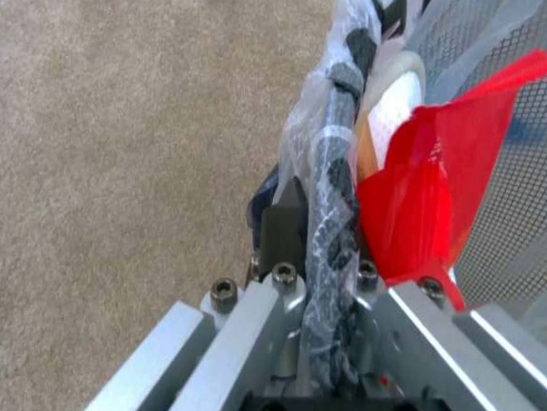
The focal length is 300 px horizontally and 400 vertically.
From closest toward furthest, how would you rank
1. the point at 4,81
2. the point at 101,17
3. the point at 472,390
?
the point at 472,390 → the point at 4,81 → the point at 101,17

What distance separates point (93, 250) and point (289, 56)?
0.370 m

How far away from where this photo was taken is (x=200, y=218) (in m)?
0.422

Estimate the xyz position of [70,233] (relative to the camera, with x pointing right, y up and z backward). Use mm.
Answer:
(-260, -27, -386)

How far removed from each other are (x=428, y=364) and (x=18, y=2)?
0.635m

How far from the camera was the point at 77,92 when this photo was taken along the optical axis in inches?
17.19

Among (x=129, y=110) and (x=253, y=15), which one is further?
(x=253, y=15)

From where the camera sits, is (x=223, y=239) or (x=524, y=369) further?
(x=223, y=239)

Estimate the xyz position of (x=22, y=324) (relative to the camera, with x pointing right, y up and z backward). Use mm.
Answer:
(-293, -104, -352)

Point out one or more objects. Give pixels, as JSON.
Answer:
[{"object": "red wrapper", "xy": [426, 194]}]

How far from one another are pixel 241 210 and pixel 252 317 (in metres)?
0.357

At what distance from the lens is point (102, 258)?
0.386m

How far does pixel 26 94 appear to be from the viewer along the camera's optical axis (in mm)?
424

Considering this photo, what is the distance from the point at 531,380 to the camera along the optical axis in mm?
67

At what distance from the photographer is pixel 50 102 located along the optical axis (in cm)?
42.6

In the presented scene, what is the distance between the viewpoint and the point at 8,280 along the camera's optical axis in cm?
36.0

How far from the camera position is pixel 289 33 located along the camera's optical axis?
524 mm

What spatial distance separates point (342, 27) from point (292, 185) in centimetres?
5.1
